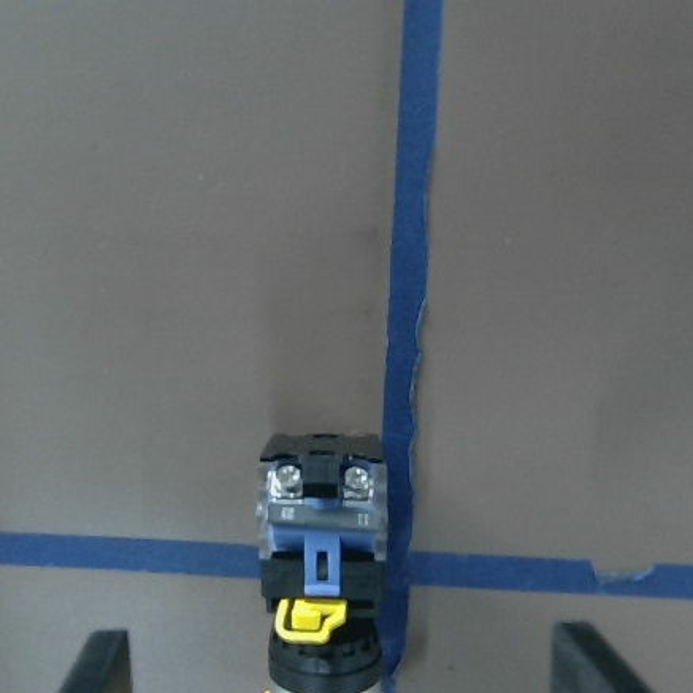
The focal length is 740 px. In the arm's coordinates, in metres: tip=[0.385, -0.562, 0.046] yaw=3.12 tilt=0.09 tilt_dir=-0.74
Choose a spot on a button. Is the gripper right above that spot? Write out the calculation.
Button: at (321, 609)
Where the gripper would land: (337, 631)
Error right in the picture ≈ -0.004 m
Error up in the picture ≈ 0.005 m
Picture right, in the arm's axes = (cos(yaw), sin(yaw)) = (cos(3.12), sin(3.12)) = (-1.000, 0.022)
Picture up, in the arm's axes = (-sin(yaw), cos(yaw)) = (-0.022, -1.000)
Move = error right × picture right + error up × picture up = -0.004 × (-1.000, 0.022) + 0.005 × (-0.022, -1.000) = (0.004, -0.005) m
New position = tip + move = (0.385, -0.562) + (0.004, -0.005) = (0.389, -0.567) m
Length of the move = √(0.004² + (-0.005)²) = 0.006 m
Lined up (within 0.02 m)? 0.006 < 0.02, so yes
